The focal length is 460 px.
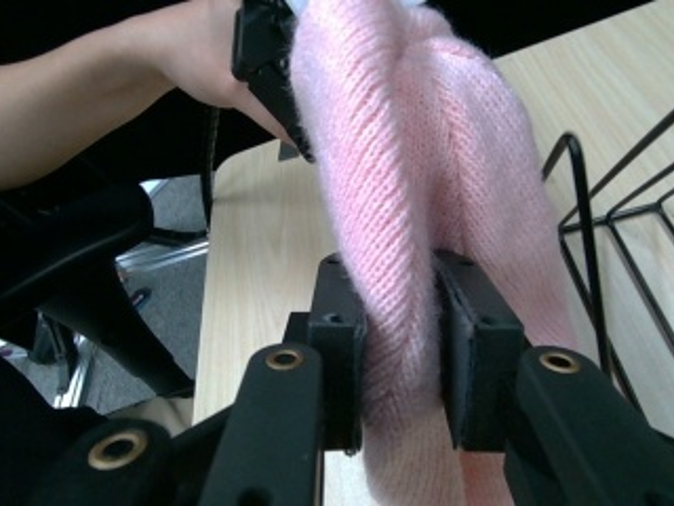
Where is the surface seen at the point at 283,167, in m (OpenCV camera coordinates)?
(-0.051, -0.081, 0.436)

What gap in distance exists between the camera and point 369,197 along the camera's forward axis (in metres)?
0.086

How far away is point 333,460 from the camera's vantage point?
27.1 cm

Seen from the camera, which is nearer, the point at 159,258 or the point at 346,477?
the point at 346,477

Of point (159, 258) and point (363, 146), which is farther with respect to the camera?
point (159, 258)

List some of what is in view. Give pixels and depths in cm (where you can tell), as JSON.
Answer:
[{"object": "cloth", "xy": [420, 180]}, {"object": "rack", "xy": [662, 243], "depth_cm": 27.4}]

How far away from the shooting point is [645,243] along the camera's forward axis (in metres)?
0.278

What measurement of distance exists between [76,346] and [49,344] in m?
0.067

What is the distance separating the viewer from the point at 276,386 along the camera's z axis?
6.3 cm

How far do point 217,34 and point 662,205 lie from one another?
28.6 centimetres

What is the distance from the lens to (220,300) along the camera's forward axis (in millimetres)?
371

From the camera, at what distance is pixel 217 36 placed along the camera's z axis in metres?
0.240

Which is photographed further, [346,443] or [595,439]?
[346,443]

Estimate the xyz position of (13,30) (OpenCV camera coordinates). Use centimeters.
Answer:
(-61.0, -42.0, 87.4)

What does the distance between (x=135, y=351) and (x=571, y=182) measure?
1.635 ft

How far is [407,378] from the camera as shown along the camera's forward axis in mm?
86

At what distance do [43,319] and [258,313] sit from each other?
1172 mm

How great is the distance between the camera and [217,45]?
0.241 m
